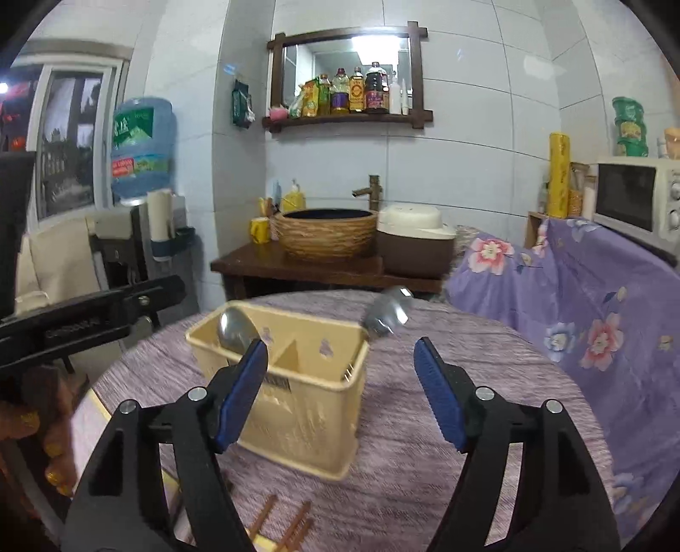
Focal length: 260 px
In camera coordinates, pixel column 315, row 58 has a depth of 93.4 centimeters.
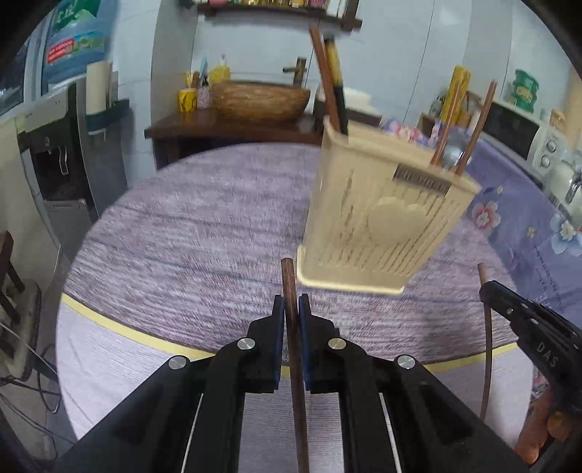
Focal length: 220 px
In camera coordinates, pixel column 230, row 89 has a depth of 57.3 centimeters.
